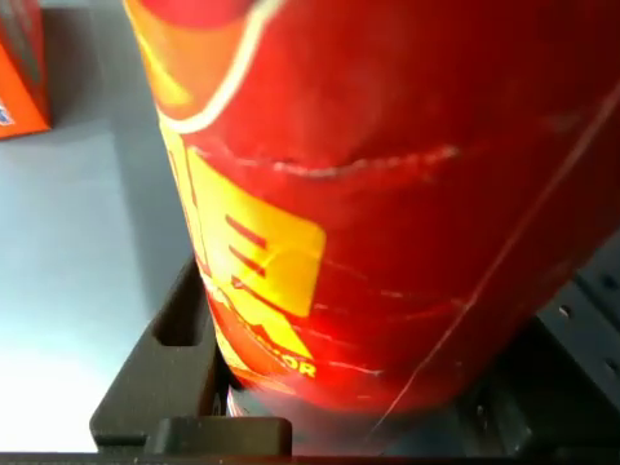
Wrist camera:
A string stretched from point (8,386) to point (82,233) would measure 89 mm.
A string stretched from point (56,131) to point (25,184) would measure 49 mm.
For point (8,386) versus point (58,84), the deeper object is point (58,84).
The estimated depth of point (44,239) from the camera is 242 mm.
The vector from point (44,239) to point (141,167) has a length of 74 mm.
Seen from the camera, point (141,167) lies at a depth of 280 mm.
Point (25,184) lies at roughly 261 mm from the camera.
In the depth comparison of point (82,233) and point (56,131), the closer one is point (82,233).
